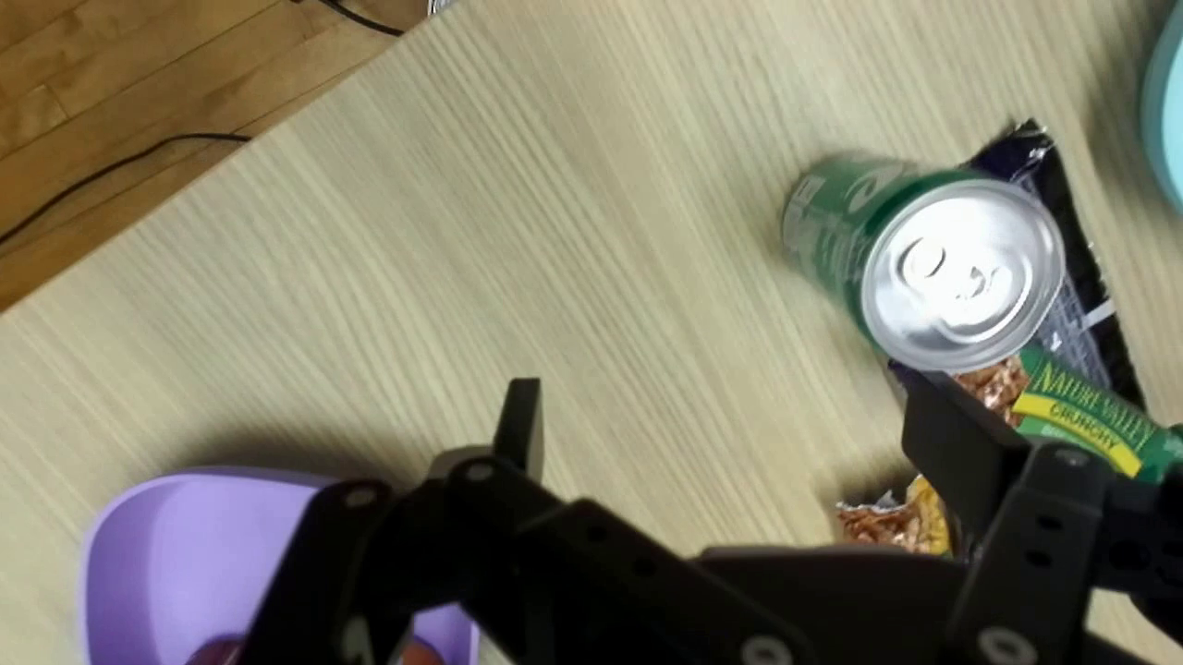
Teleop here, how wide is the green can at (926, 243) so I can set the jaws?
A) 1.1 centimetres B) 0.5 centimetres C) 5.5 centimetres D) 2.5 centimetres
C
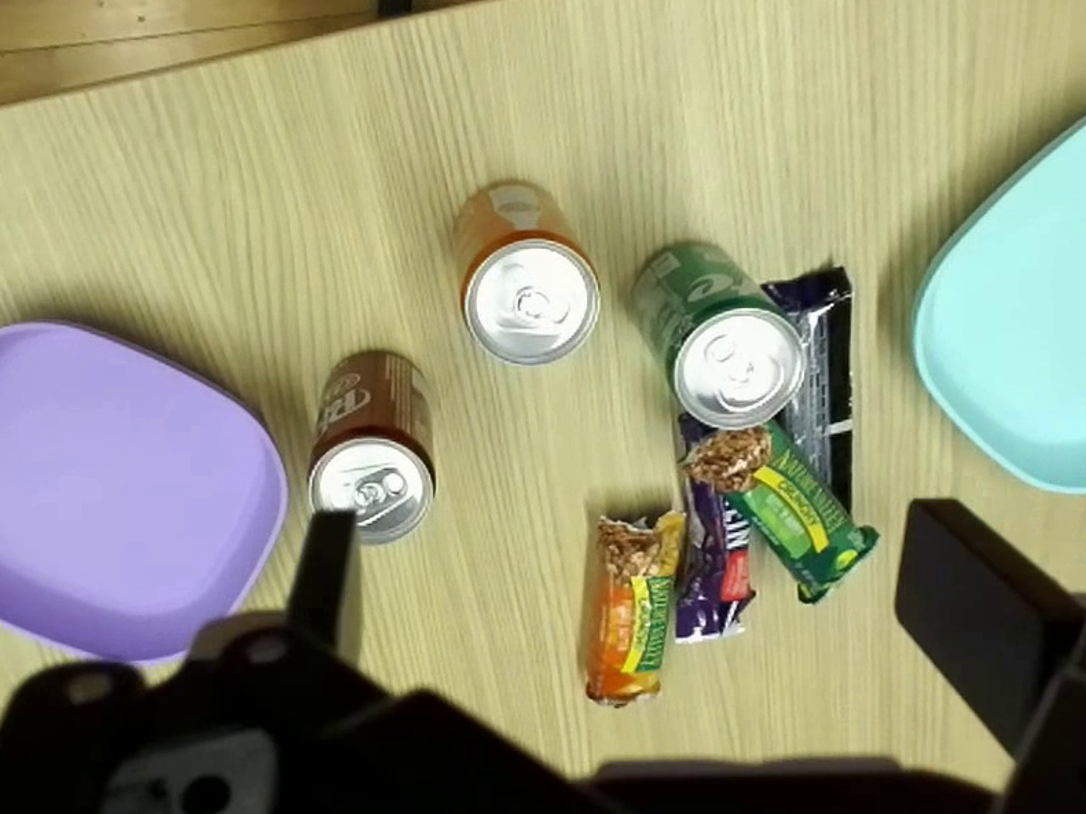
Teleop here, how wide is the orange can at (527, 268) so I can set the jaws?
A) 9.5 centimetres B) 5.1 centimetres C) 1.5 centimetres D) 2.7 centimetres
B
